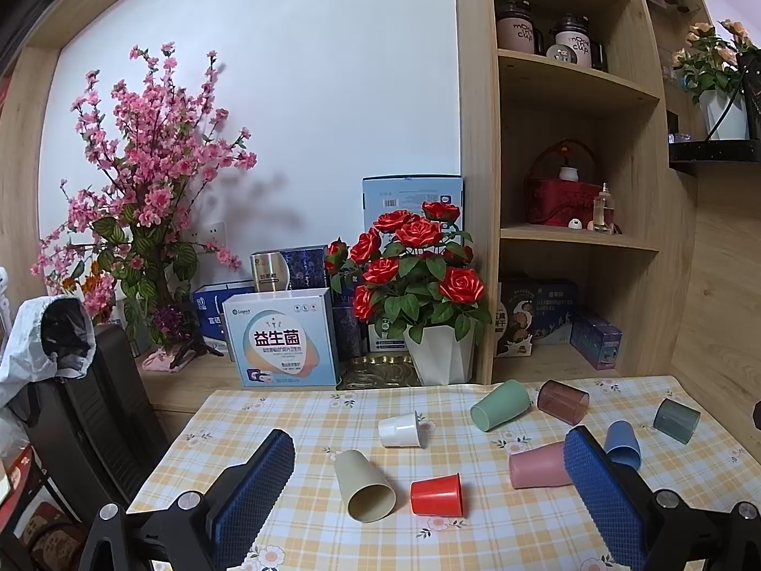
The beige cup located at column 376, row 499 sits 17.6 in from the camera.
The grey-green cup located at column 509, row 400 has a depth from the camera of 24.1 in.
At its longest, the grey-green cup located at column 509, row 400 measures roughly 4.7 in.
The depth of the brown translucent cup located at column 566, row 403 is 24.0 in.
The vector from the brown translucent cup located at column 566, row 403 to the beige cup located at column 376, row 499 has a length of 15.7 in.
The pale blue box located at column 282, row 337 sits 29.9 in from the camera.
